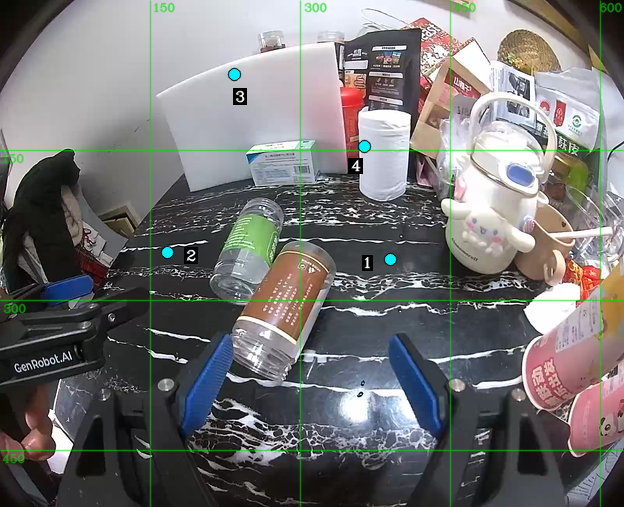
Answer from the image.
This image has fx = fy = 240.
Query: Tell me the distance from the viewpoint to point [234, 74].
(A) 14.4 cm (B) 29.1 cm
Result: B
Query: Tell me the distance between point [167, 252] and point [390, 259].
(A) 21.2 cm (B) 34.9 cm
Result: B
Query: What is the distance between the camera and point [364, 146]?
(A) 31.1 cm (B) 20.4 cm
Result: A
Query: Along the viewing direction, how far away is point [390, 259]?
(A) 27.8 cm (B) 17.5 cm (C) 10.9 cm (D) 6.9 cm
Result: A
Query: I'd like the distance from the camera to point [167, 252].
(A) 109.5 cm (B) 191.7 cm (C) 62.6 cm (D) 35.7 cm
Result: D
